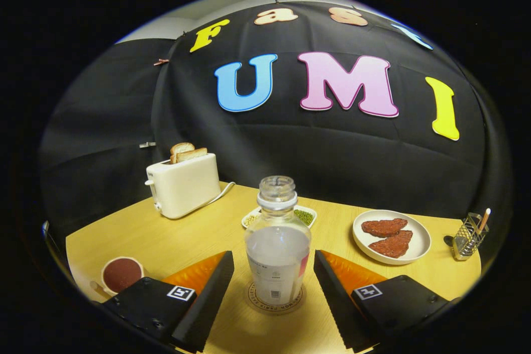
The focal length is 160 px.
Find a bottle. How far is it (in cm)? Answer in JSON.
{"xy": [278, 246], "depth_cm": 11.3}
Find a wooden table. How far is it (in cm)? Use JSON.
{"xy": [172, 241], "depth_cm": 30.0}
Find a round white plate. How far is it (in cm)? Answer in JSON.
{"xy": [391, 236], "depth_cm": 28.1}
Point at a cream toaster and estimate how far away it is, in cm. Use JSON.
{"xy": [183, 185], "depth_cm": 38.4}
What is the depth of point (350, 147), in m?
0.494
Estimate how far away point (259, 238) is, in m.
0.117
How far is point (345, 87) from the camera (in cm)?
41.9
